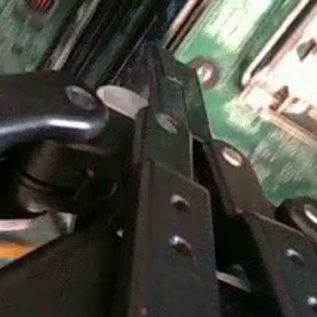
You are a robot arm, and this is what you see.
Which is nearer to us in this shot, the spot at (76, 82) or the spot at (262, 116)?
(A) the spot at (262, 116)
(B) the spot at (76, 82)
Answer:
B
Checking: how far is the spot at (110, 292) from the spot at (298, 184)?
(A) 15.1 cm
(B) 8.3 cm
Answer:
A
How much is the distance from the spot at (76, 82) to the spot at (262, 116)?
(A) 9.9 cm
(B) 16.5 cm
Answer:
A
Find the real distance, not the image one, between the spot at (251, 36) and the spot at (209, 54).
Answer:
1.4 cm
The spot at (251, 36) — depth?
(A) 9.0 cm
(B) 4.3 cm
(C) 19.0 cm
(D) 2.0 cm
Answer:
C
